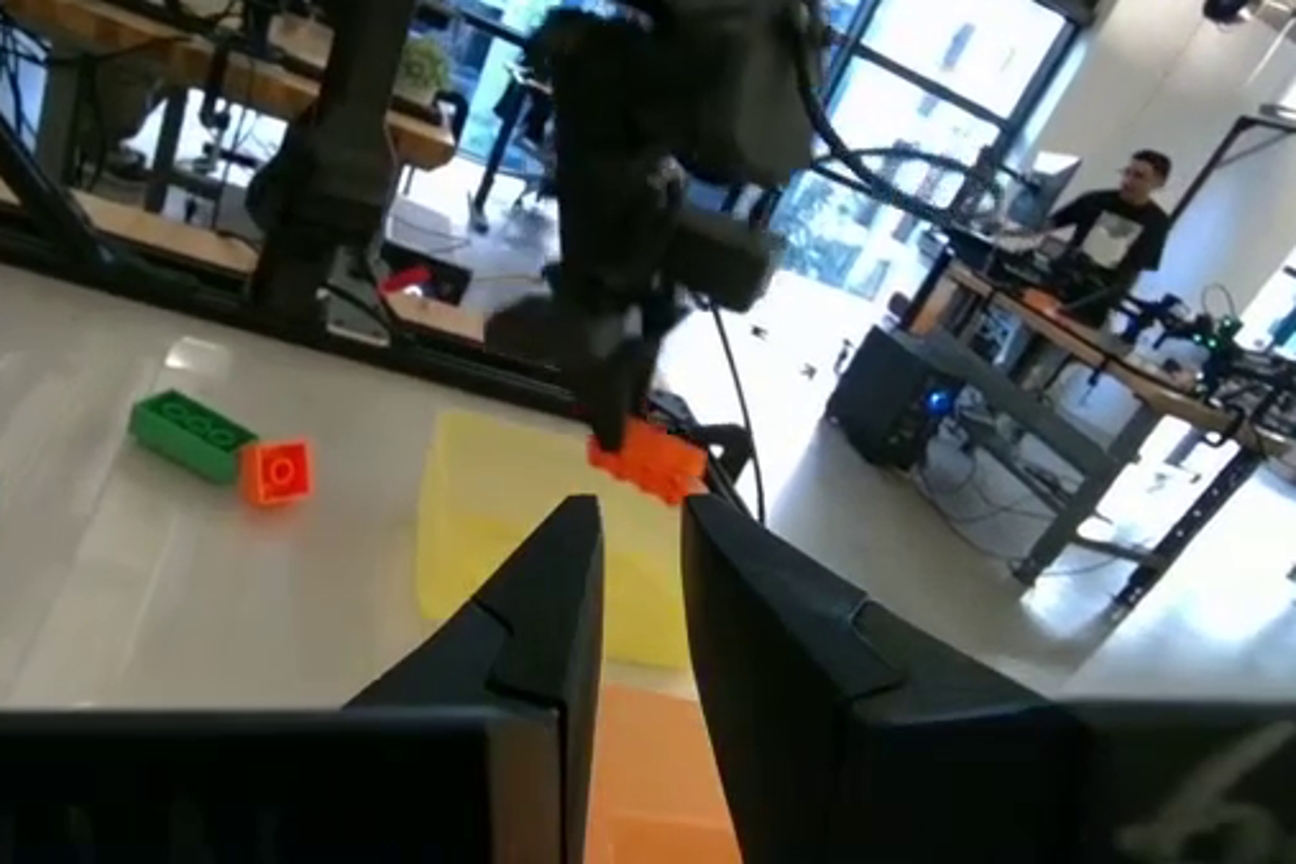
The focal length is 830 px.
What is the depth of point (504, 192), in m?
4.36
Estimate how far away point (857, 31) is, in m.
4.74
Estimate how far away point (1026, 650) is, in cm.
256.3
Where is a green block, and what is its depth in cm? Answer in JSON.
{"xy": [180, 428], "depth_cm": 45.9}
